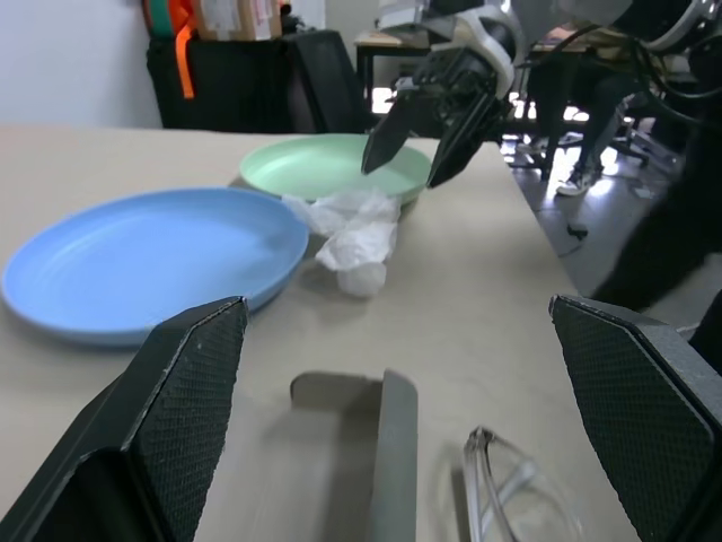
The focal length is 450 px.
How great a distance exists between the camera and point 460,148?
307 mm

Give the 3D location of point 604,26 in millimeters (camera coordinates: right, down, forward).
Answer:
(183, -186, 330)

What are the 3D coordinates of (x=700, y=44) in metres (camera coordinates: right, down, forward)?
(0.249, -0.168, 0.321)

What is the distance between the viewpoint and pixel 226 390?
0.290 ft

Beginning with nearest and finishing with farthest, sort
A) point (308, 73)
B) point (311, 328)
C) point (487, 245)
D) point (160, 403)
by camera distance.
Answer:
1. point (160, 403)
2. point (311, 328)
3. point (487, 245)
4. point (308, 73)

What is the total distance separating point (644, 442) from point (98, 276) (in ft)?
1.127

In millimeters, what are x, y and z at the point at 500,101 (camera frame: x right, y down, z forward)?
(97, -121, 309)

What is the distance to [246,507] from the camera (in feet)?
0.592

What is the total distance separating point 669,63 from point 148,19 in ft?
4.083

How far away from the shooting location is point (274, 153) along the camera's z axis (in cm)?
50.6

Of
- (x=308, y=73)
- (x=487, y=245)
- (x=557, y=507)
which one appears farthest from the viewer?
(x=308, y=73)

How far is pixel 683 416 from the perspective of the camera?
0.061 m

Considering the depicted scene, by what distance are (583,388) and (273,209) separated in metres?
0.304

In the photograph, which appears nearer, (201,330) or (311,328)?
(201,330)

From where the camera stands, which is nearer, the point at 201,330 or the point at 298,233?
the point at 201,330

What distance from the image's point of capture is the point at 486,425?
216 mm

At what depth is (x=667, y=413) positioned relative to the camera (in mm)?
64

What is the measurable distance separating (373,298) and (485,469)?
0.140 meters

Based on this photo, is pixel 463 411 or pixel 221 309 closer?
pixel 221 309

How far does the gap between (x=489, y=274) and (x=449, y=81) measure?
140 millimetres

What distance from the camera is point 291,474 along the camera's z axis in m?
0.192

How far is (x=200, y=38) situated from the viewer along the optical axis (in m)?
1.121

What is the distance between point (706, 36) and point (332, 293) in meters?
0.328
